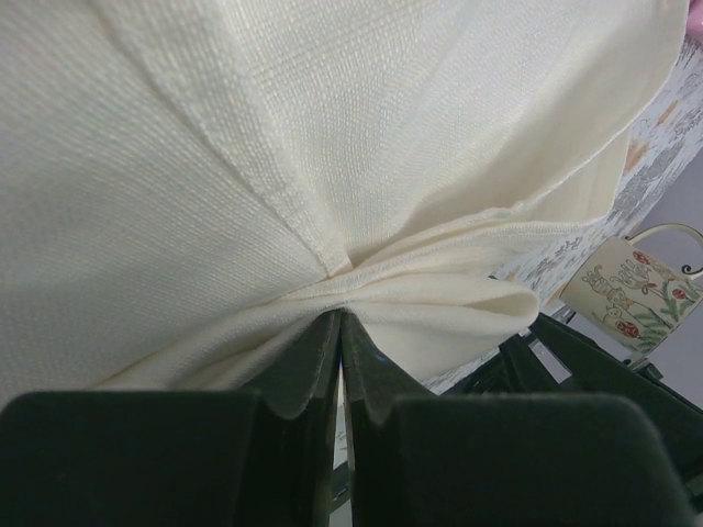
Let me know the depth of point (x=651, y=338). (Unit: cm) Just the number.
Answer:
46.3
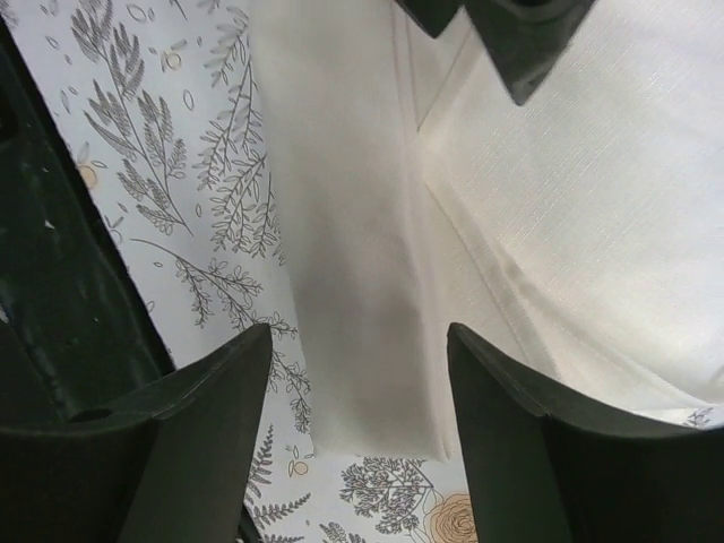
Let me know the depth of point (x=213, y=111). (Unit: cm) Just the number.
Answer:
19.0
